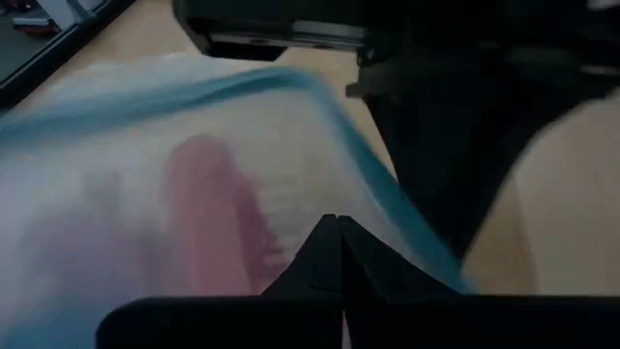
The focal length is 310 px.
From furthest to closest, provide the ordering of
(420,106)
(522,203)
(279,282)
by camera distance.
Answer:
(522,203), (420,106), (279,282)

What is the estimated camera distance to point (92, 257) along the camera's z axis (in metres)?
0.18

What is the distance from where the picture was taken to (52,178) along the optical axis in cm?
21.3

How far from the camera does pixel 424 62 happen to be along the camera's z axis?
95 mm

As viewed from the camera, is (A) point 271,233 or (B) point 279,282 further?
(A) point 271,233

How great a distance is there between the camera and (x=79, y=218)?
191mm

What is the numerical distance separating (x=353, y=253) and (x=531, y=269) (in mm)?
120

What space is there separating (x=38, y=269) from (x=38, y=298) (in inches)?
0.70

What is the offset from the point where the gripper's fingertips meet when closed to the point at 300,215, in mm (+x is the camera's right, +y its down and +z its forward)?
(-17, 3, 68)

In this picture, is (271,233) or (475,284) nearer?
(475,284)

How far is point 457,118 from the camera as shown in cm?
9.9

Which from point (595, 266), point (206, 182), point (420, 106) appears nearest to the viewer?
point (420, 106)

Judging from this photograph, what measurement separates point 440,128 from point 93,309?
0.607 feet

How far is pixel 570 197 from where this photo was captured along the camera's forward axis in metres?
0.17

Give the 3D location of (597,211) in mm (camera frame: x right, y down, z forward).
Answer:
(147, 18, 160)

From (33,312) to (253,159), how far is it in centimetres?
14.1

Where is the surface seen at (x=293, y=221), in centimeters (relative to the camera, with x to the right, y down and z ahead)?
(-1.1, 2.5, 17.6)

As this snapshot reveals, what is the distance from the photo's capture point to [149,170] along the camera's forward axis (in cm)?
21.0

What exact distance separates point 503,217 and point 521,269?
0.090ft

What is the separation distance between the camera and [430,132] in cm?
10.4

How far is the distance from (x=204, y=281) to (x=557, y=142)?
0.22 metres

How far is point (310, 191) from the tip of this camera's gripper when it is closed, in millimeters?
77

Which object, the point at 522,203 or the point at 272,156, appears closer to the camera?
the point at 522,203

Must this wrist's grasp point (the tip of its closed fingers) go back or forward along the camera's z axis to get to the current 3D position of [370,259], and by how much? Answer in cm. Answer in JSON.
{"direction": "back", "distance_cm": 3.6}

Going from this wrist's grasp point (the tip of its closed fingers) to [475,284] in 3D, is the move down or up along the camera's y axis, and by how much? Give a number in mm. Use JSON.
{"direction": "down", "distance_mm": 32}

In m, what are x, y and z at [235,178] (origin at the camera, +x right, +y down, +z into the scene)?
(-0.048, 0.001, 0.197)

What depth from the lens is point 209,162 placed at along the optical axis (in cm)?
20.8
